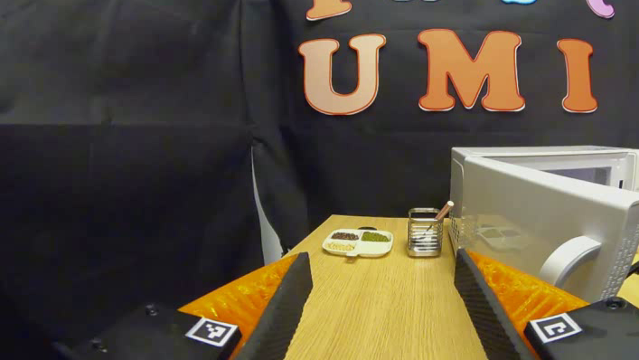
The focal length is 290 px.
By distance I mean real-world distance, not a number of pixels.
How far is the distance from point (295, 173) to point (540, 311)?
1.133 metres

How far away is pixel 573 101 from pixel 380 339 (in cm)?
103.5

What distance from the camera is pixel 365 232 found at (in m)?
0.749

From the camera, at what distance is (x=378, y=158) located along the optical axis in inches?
38.56

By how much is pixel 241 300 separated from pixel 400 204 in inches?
37.24

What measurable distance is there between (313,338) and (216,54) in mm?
1006

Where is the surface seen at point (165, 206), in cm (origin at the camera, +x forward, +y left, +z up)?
(73.3, 43.3, -10.1)

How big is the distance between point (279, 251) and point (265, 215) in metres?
0.237

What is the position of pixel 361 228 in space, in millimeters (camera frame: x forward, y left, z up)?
(816, -117, -160)

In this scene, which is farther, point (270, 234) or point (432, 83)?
point (270, 234)

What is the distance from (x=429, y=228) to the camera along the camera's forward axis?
621mm

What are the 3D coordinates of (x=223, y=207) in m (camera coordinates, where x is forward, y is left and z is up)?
(0.960, 0.331, -0.115)

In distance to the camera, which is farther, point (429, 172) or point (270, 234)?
point (270, 234)

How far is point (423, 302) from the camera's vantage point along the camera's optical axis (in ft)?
1.375

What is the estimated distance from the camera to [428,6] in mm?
802

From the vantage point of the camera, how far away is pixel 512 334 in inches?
2.61

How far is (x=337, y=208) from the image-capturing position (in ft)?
3.636

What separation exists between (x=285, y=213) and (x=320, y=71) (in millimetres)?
659

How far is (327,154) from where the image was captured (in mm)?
1048

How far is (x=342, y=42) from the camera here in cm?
92.8

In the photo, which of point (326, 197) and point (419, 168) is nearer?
point (419, 168)
